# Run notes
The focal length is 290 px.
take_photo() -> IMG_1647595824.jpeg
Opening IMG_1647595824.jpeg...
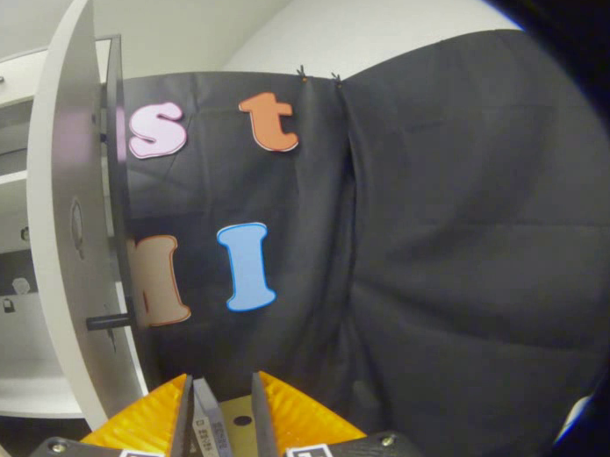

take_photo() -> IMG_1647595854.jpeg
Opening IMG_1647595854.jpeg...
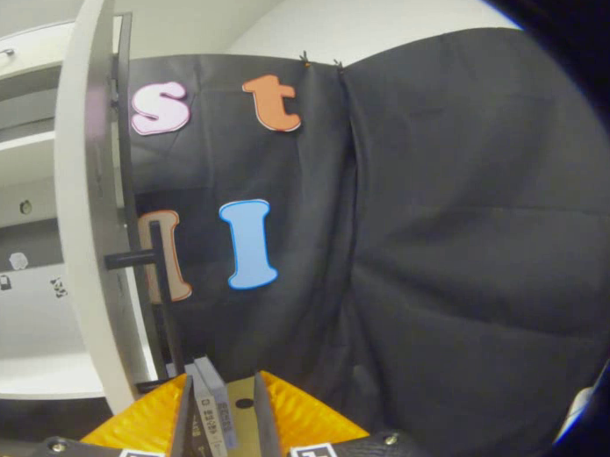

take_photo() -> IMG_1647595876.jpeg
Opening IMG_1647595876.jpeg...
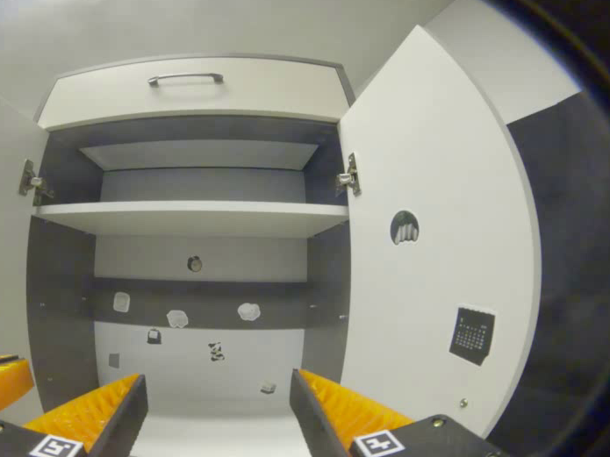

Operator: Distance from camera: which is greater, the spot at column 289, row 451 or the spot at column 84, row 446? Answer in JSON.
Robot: {"estimate": "spot at column 289, row 451"}
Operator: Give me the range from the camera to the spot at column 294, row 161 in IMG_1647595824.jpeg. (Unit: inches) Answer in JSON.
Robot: {"estimate_in": 22.7}
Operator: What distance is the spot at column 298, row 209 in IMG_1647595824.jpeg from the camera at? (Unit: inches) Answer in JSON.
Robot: {"estimate_in": 22.0}
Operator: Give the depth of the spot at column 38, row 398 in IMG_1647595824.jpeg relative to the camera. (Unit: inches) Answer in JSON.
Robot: {"estimate_in": 7.1}
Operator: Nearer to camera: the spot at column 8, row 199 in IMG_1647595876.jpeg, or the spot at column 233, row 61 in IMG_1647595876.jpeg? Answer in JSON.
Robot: {"estimate": "spot at column 8, row 199 in IMG_1647595876.jpeg"}
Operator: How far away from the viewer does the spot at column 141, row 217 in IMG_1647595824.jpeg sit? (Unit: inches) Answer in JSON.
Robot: {"estimate_in": 17.3}
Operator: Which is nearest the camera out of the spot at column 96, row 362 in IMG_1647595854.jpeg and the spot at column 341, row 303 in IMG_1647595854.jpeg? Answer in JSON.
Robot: {"estimate": "spot at column 96, row 362 in IMG_1647595854.jpeg"}
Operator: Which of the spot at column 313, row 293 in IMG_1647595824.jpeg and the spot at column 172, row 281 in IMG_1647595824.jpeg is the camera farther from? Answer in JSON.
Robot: {"estimate": "spot at column 313, row 293 in IMG_1647595824.jpeg"}
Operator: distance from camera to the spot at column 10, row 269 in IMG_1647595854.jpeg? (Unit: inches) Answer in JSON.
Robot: {"estimate_in": 10.3}
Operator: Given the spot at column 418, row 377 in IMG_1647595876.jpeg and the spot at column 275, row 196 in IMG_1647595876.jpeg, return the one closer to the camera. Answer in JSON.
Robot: {"estimate": "spot at column 418, row 377 in IMG_1647595876.jpeg"}
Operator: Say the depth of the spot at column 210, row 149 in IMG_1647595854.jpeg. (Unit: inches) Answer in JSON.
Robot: {"estimate_in": 19.8}
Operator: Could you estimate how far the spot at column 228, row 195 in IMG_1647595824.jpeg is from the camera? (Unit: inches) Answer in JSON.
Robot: {"estimate_in": 20.3}
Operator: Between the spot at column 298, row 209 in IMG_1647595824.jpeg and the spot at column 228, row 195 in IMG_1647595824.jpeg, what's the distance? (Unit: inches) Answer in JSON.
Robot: {"estimate_in": 5.5}
